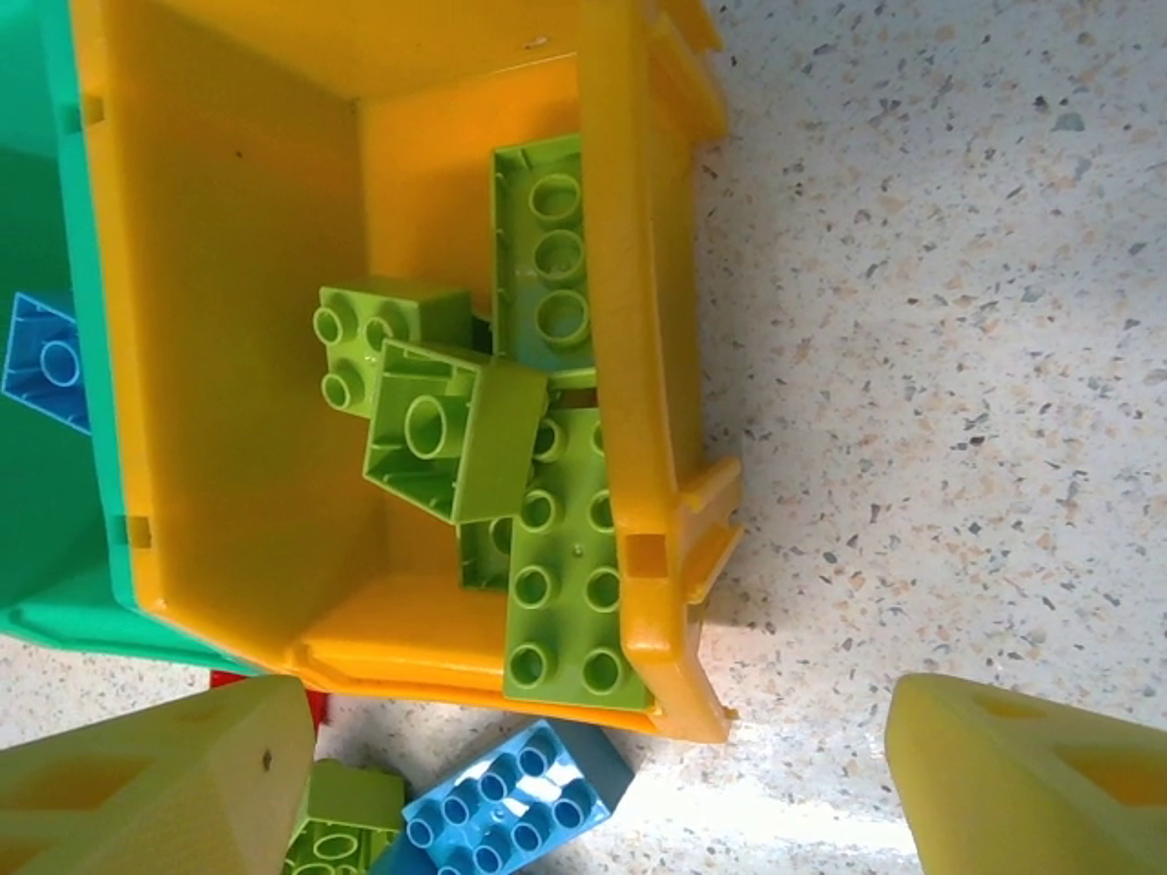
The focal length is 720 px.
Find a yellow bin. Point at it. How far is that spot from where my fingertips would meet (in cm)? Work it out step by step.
Where the fingertips would meet: pixel (596, 709), depth ≈ 9.3 cm
Yellow bin: pixel (285, 146), depth ≈ 18.2 cm
Ahead = object depth − fingertip depth = 18.2 − 9.3 = 8.9 cm
Right of the fingertips ≈ -7.9 cm
Down from the fingertips ≈ -11.1 cm
Straight-line distance = √(ahead² + right² + down²) = √(8.9² + (-7.9)² + (-11.1)²) = 16.3 cm
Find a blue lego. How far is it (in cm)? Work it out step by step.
Position in the image: (42, 360)
Edges: (44, 299), (44, 412)
Size in the image = 412 − 299 = 113 px
Physical size ≈ 3.3 cm
Distance = focal length × physical size ÷ size in the image = 720 × 3.3 ÷ 113 = 21.0 cm
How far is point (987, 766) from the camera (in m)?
0.071
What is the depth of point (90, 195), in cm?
15.1
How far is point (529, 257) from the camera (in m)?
0.168
